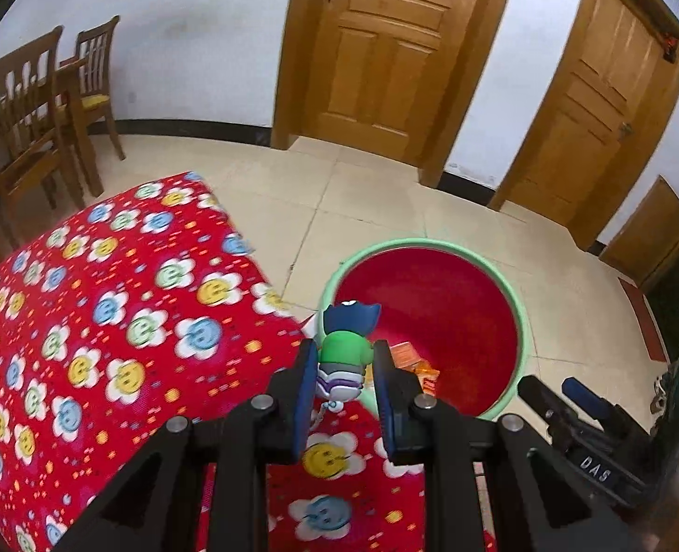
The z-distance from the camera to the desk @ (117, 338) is 182 mm.
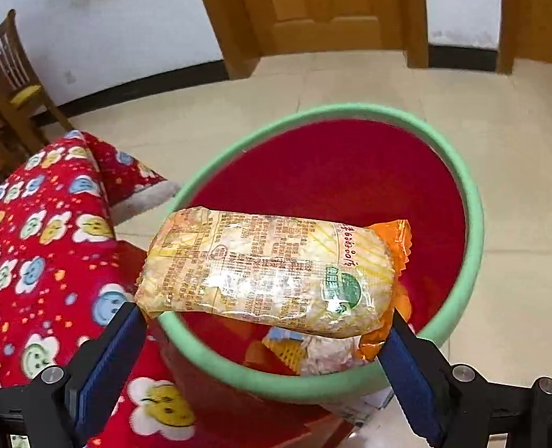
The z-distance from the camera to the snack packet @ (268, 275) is 100 mm.
